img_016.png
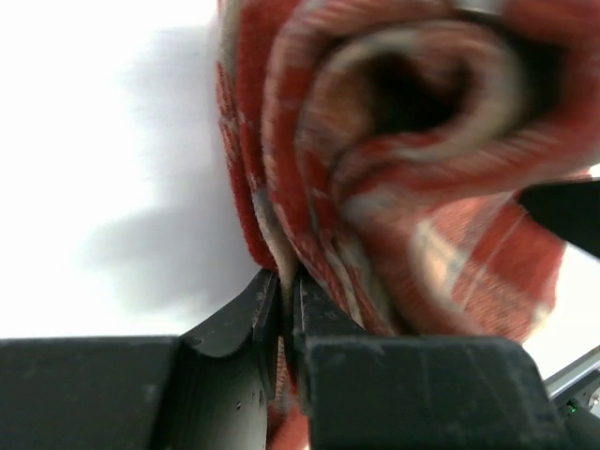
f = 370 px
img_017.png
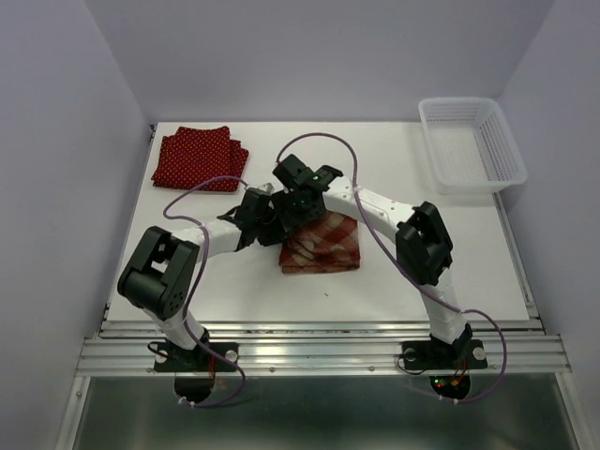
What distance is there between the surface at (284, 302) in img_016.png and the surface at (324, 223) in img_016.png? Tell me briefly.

3.0 centimetres

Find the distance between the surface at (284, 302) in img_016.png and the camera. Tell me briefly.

Maybe 12.4 centimetres.

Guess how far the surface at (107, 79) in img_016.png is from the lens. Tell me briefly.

The surface at (107, 79) in img_016.png sits about 10.9 centimetres away.

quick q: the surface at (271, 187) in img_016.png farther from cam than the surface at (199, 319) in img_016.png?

No.

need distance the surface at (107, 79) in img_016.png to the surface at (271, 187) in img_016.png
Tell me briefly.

Looks like 5.8 centimetres.

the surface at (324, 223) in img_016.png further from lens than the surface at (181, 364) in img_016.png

Yes.

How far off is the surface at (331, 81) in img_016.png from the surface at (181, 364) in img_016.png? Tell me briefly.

Estimated: 9.4 centimetres.

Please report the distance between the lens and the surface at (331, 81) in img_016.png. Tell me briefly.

The surface at (331, 81) in img_016.png sits about 11.0 centimetres away.

